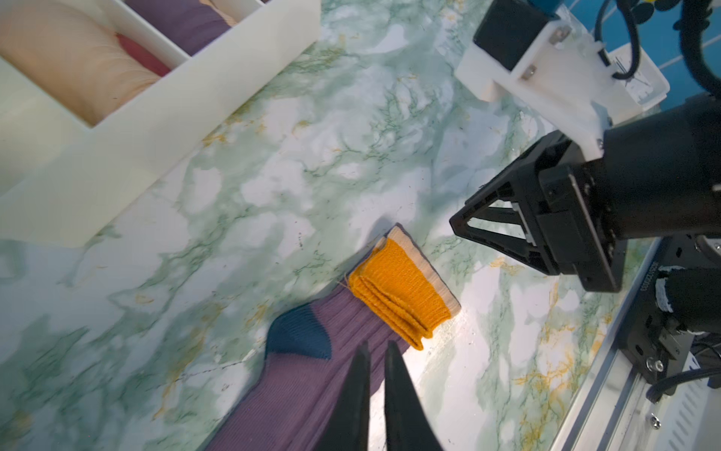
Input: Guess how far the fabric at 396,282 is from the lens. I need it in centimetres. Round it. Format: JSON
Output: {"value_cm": 21}
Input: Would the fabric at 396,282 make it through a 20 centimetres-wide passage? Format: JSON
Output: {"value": true}
